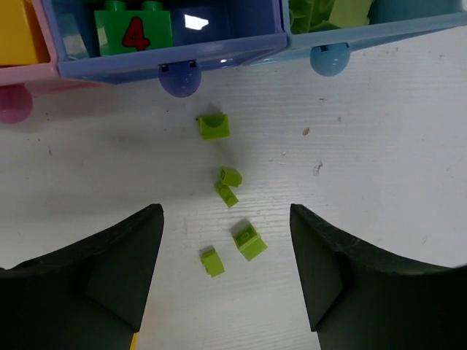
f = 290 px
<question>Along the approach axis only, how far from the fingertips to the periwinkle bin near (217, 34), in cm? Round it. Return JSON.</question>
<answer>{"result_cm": 8}</answer>
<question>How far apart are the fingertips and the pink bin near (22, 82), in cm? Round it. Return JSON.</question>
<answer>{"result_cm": 10}</answer>
